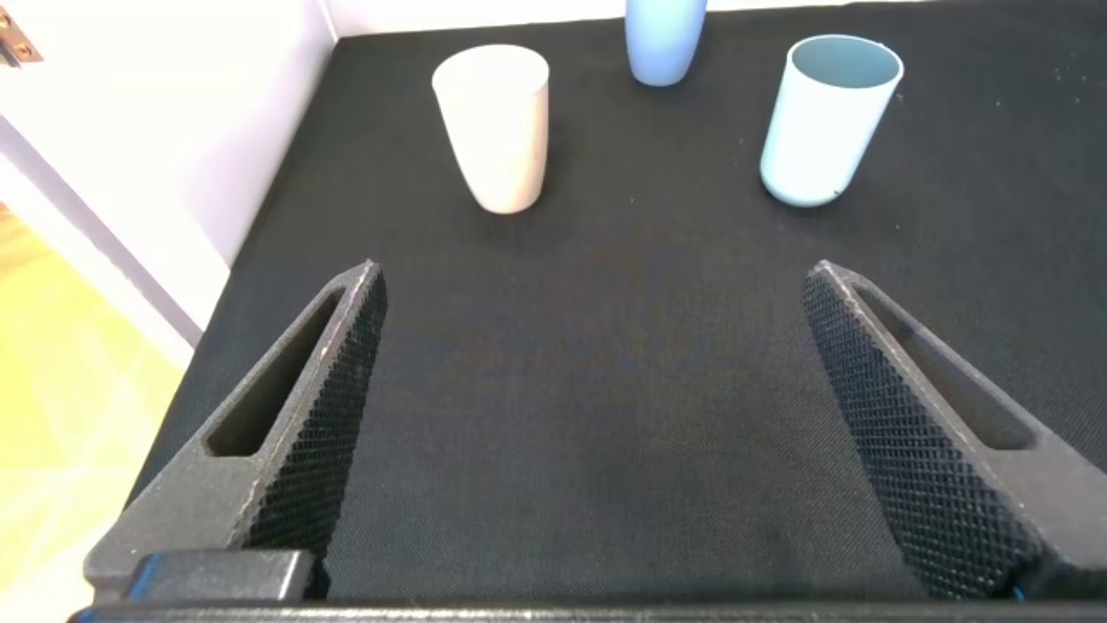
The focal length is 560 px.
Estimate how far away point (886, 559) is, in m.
0.265
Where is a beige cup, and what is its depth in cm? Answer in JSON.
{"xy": [493, 127], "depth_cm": 36.6}
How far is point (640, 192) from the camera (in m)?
0.448
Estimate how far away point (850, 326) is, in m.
0.107
